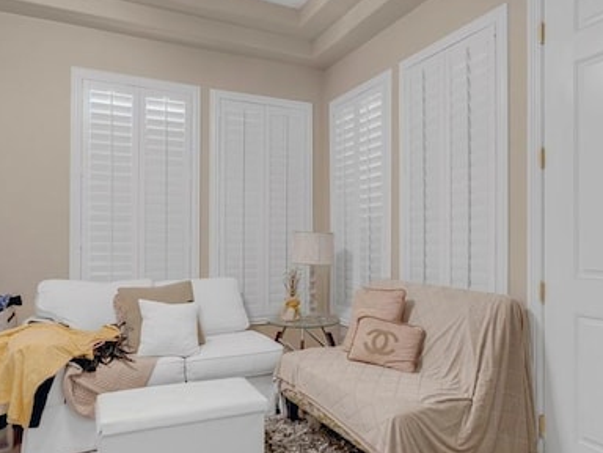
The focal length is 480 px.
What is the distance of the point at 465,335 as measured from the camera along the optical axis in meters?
2.48

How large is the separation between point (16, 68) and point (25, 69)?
0.06m

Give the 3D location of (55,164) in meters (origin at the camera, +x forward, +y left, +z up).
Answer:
(3.64, 1.82, 0.46)

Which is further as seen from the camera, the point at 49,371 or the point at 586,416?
the point at 49,371

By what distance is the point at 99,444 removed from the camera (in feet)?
6.93

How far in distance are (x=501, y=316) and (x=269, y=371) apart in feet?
5.31

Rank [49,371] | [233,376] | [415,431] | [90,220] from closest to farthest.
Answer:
1. [415,431]
2. [49,371]
3. [233,376]
4. [90,220]

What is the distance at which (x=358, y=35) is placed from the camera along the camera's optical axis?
3.79 meters

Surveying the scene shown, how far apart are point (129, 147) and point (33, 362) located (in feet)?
6.01

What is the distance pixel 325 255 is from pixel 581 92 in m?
2.11

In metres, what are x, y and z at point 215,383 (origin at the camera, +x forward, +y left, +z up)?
(2.64, 0.47, -0.86)

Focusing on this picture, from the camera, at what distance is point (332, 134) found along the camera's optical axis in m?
4.41

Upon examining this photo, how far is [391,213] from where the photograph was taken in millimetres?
3549

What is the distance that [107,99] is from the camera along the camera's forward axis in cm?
379

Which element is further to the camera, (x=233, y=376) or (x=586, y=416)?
(x=233, y=376)

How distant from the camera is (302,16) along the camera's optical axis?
3.94 meters

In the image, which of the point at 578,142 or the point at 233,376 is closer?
the point at 578,142

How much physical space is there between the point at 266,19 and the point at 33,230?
2.38m

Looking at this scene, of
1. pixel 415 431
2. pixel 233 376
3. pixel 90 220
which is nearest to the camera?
pixel 415 431

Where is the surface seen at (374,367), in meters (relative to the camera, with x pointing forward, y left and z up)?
(2.69, -0.42, -0.80)

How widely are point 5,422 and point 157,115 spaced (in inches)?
93.9

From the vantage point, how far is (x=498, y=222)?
2.61 metres

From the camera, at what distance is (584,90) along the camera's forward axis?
2188 mm
